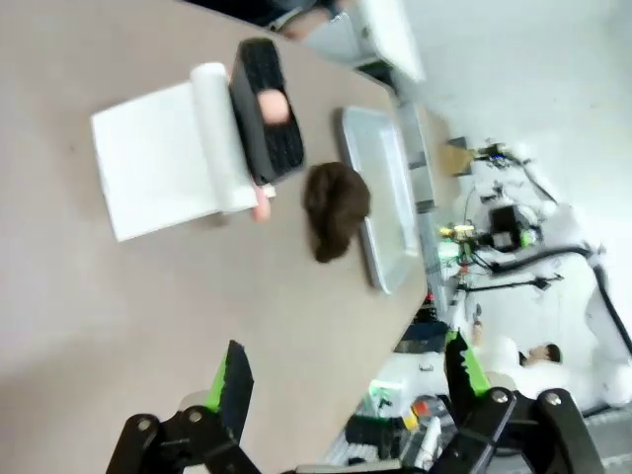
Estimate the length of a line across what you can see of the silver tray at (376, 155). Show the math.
Actual size ≈ 36.6 cm
Edges: (366, 108), (400, 283)
Size in the image = √((400 - 366)² + (283 - 108)²) = 178 px
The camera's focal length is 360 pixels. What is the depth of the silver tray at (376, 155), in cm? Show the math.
Distance from the camera = focal length × actual size / size in the image = 360 × 36.6 / 178 = 74.0 cm
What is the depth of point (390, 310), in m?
0.730
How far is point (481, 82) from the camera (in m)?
3.206
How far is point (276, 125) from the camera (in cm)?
18.0
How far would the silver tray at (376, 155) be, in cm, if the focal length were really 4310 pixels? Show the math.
Distance from the camera = focal length × actual size / size in the image = 4310 × 36.6 / 178 = 886.2 cm
